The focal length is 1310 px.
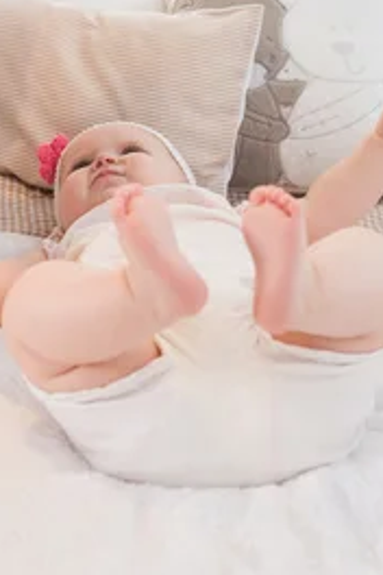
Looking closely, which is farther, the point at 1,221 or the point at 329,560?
the point at 1,221

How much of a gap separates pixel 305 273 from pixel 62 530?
0.93ft

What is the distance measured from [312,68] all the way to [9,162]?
44 centimetres

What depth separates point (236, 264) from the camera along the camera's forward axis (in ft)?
4.15

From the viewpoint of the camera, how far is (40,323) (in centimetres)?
110

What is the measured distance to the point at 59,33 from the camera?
1763 mm

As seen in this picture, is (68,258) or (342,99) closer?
(68,258)

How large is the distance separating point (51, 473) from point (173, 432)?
0.37 feet

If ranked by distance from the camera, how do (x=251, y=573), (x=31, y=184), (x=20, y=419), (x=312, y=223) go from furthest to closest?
(x=31, y=184) → (x=312, y=223) → (x=20, y=419) → (x=251, y=573)

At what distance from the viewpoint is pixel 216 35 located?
5.70 feet

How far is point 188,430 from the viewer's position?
43.2 inches

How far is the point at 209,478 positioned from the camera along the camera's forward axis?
3.67 feet

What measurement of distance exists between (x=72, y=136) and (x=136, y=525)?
0.78 m

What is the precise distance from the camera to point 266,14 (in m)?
1.82

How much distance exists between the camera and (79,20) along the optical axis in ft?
5.81

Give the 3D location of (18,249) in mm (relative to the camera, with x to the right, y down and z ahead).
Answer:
(-209, -46, 1574)

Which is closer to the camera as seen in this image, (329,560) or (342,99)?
(329,560)

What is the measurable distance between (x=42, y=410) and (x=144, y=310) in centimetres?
25

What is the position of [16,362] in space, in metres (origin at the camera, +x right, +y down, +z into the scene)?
(-0.17, 0.07, 1.26)

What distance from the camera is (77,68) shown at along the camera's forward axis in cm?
173

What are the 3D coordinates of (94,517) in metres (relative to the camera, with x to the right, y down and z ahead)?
(-0.08, 0.18, 1.06)

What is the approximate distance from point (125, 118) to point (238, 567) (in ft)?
2.71

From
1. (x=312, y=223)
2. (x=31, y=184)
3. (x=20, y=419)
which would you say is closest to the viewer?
(x=20, y=419)
